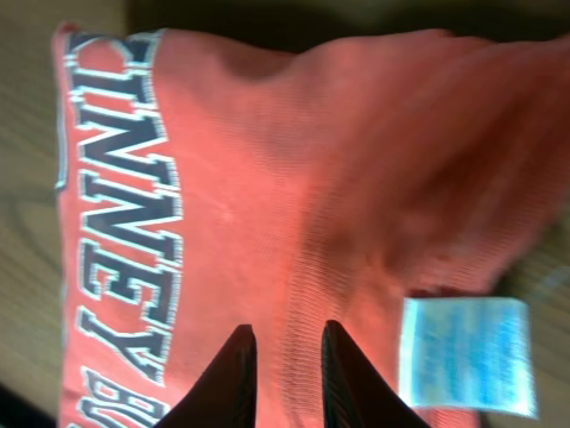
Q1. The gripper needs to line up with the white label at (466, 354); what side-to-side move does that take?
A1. right: 5.3 cm

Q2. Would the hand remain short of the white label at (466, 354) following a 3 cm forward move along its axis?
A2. no

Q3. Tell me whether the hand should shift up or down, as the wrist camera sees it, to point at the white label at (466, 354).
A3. down

